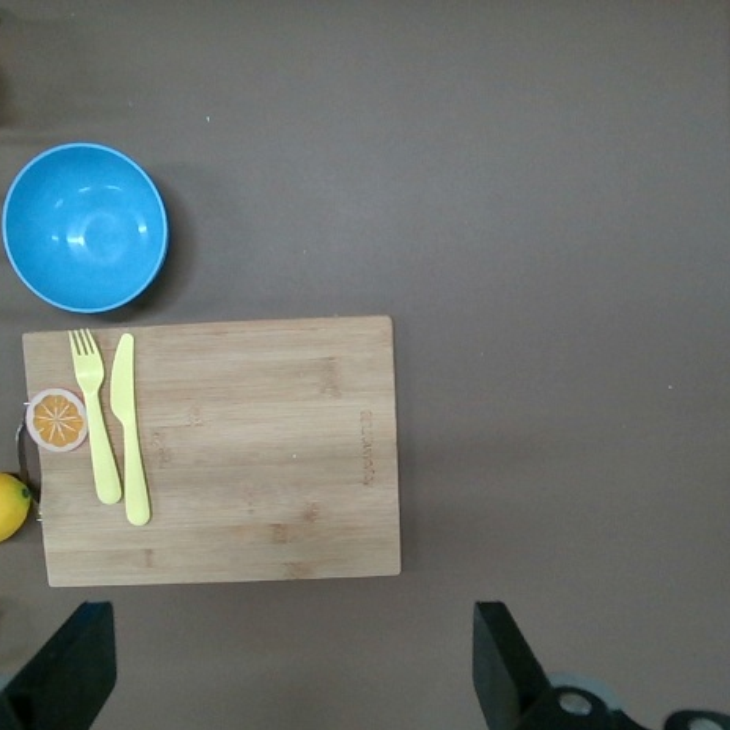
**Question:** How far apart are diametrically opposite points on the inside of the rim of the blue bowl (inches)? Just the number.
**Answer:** 4.8

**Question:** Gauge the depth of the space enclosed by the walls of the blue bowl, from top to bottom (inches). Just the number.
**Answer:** 1.7

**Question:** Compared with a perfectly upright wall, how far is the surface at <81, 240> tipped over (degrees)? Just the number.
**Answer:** 76

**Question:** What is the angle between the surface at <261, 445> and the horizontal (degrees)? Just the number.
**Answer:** 0

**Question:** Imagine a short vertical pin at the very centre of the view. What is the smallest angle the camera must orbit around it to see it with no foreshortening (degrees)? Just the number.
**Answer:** 85

